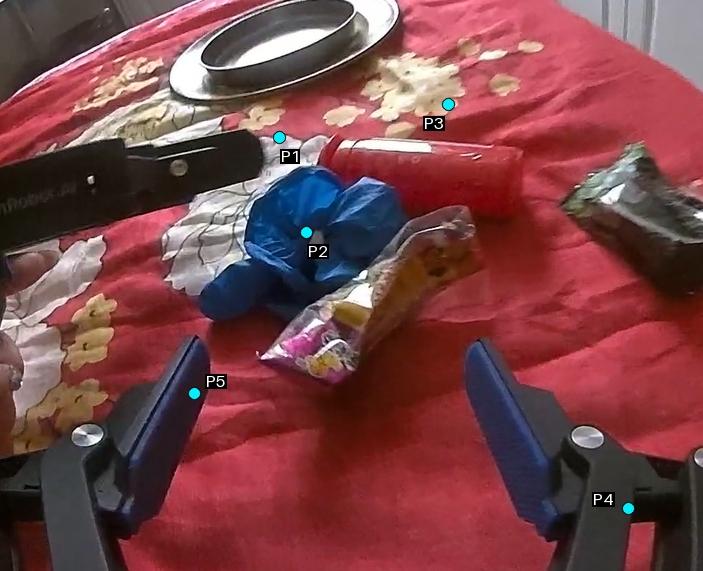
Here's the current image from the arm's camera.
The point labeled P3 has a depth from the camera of 234 millimeters.
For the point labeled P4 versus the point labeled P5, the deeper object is the point labeled P5.
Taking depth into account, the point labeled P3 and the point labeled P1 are 100 millimeters apart.
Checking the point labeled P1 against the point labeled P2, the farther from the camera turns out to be the point labeled P1.
